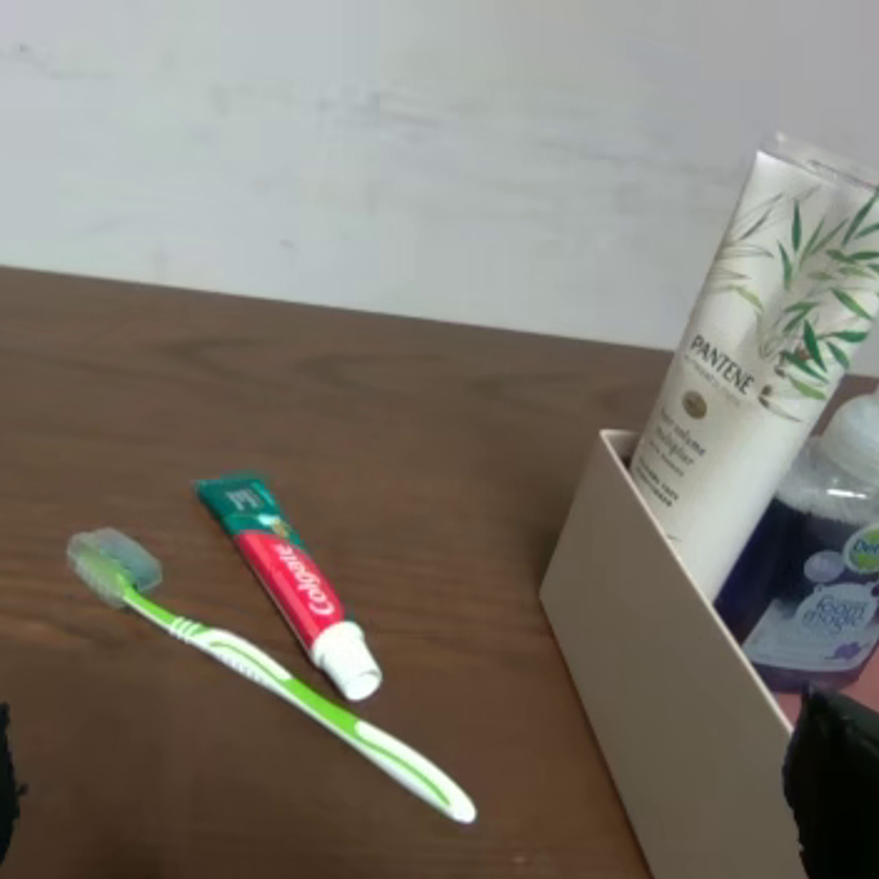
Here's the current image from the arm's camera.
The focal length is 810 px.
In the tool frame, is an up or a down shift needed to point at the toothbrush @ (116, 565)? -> down
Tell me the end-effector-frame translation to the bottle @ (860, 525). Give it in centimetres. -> 17.6 cm right / 8.4 cm down / 18.6 cm forward
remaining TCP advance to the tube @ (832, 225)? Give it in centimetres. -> 17.2 cm
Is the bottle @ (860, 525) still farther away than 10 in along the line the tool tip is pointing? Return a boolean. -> false
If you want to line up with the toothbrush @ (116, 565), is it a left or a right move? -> left
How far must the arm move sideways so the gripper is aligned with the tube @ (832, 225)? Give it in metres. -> 0.132 m right
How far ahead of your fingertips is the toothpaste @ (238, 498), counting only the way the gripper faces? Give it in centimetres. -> 25.8 cm
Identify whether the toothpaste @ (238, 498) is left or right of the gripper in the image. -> left
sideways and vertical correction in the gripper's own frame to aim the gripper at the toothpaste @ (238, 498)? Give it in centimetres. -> 6.8 cm left / 11.3 cm down
